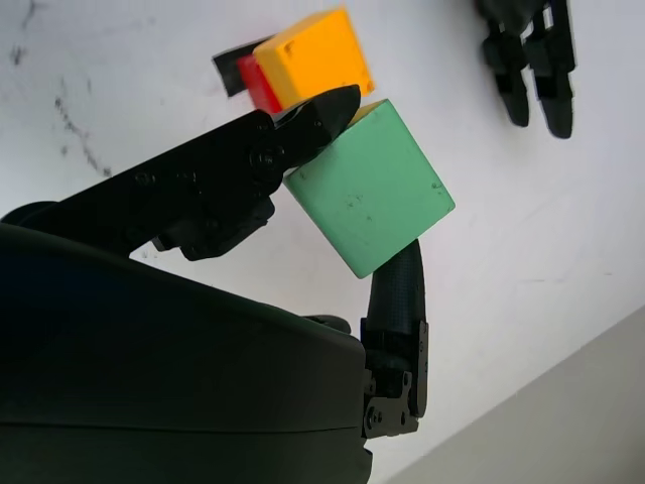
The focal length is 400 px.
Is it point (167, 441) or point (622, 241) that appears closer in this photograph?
point (167, 441)

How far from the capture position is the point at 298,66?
224 mm

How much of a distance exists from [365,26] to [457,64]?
0.098 meters

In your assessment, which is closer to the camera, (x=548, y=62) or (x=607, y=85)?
(x=548, y=62)

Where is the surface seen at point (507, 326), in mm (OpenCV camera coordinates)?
(251, 118, 561)

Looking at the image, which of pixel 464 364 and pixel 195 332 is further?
pixel 464 364

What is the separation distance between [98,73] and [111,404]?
0.906 feet

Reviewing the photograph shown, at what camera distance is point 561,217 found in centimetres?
51.2

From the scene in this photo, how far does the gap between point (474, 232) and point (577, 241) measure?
0.199 metres

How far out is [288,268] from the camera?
1.246ft

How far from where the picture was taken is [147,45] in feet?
0.867

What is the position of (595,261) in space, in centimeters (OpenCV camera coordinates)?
(39.4, 2.8, 58.5)

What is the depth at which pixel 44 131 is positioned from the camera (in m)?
0.261

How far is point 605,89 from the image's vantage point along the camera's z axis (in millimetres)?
443

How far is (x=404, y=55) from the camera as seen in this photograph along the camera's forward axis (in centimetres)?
33.8

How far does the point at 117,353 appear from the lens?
0.175ft

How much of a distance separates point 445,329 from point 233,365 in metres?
0.479

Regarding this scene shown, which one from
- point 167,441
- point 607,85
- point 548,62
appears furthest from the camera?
point 607,85

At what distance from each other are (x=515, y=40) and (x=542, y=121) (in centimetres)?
14.8

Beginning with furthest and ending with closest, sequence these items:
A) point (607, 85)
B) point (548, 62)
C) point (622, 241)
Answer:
1. point (622, 241)
2. point (607, 85)
3. point (548, 62)

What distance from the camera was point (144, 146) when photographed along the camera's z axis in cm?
28.8

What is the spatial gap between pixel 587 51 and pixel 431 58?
19.3cm

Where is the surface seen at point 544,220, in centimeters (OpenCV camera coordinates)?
(27.2, -2.9, 50.0)
